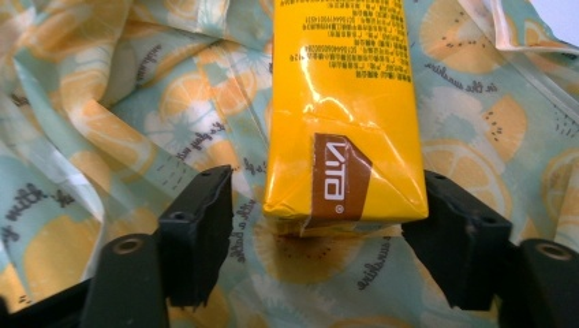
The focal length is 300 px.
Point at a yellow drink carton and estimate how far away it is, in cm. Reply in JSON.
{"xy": [342, 103], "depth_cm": 7.8}
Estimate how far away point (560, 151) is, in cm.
12.7
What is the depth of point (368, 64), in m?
0.08
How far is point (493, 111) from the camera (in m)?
0.13
